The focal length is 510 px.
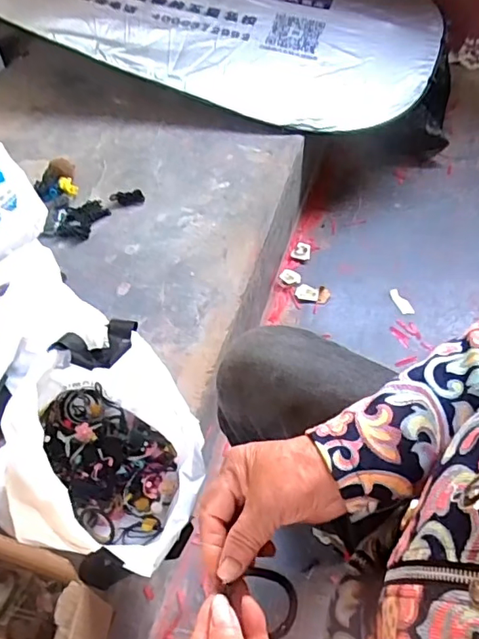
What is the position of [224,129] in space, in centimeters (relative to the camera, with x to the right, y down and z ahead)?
(-3.5, -45.4, 125.8)

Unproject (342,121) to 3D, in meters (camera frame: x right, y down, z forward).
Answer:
(0.251, -0.474, 1.250)

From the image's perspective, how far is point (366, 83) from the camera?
1.35m

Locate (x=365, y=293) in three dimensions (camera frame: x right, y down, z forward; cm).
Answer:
(28.9, -5.6, 116.6)

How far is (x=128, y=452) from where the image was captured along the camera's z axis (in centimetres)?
70.7

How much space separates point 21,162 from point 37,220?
444 mm

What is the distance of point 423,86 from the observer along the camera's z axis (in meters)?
1.34

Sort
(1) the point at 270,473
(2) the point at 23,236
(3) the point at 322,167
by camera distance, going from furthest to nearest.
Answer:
(3) the point at 322,167, (2) the point at 23,236, (1) the point at 270,473

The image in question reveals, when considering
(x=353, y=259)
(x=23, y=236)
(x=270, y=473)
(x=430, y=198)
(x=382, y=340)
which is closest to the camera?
(x=270, y=473)

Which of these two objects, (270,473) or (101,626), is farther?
(101,626)

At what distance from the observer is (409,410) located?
33.4cm

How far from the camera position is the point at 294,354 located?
487mm

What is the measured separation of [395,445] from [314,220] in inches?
42.33

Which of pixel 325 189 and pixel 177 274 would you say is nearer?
pixel 177 274

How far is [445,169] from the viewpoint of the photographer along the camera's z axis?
143.0cm

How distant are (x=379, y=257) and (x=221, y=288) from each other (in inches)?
19.17

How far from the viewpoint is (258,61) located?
138.4 centimetres

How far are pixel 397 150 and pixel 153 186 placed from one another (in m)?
0.76

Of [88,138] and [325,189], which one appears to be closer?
[88,138]

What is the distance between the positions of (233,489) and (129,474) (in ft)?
1.28

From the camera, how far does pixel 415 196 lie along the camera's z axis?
137.5cm

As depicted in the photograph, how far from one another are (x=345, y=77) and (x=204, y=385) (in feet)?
3.27

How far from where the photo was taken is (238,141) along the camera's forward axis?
1247 millimetres
